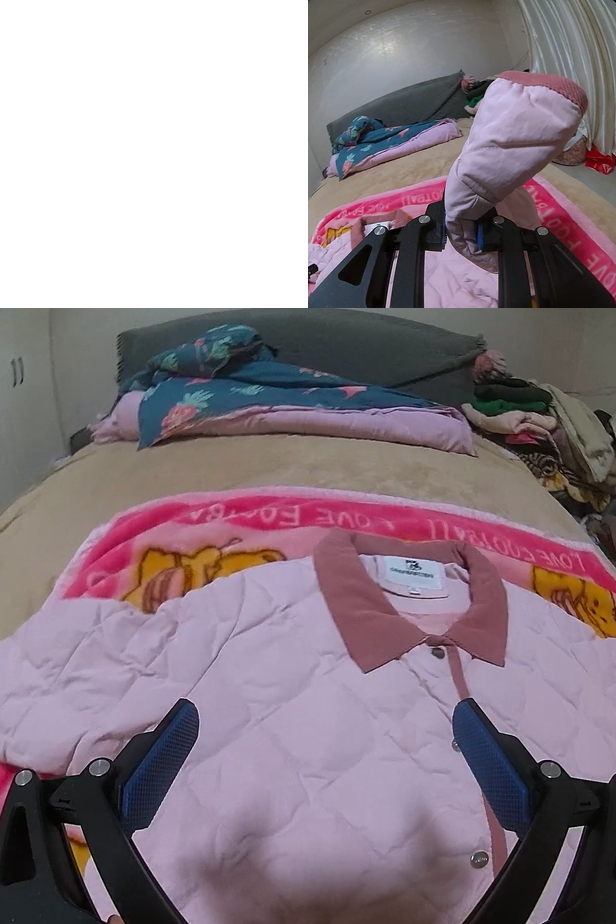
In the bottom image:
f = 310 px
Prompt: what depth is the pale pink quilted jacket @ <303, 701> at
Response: 241 mm

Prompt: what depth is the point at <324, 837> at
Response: 170 mm

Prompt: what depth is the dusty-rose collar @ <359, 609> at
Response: 296 mm

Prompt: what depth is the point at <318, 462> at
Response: 711 mm

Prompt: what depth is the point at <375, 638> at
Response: 279 mm

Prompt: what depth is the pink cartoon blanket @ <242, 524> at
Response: 444 mm

